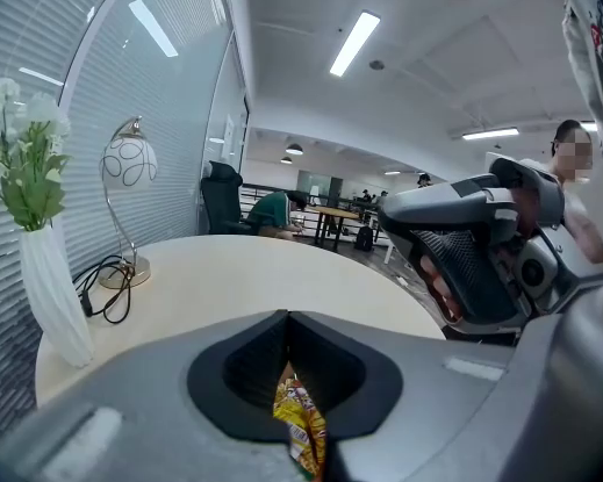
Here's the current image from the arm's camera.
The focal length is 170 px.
Operator: How far apart are the point at x=360, y=95 and the point at x=373, y=265 in real space, point to point?
Robot: 3.27 m
Operator: Camera distance of the point at x=235, y=146?
Robot: 2.36 m
Operator: What is the depth value of the point at x=358, y=149?
Robot: 3.26 m
Operator: What is the distance between the camera and the point at x=360, y=95?
Robot: 2.76 m
Operator: Let me check the distance from the point at x=235, y=146 to the point at x=224, y=159.
Robot: 0.82 m
Operator: Measure the point at x=295, y=120 to the point at x=358, y=149, straight line.
Robot: 1.40 m
Operator: Camera distance of the point at x=224, y=159?
Robot: 1.75 m
